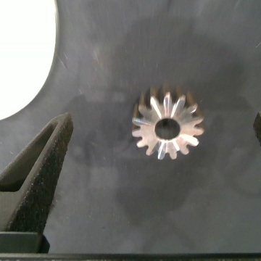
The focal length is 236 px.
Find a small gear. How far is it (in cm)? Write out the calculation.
Pixel: (167, 130)
Edges: (134, 124), (196, 124)
Size in the image = 196 - 134 = 62 px
Actual size ≈ 3.7 cm
Depth = focal length × actual size / size in the image = 236 × 3.7 / 62 = 14.1 cm
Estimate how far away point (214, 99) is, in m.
0.155
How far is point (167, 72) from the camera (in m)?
0.148
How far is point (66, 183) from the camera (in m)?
0.191
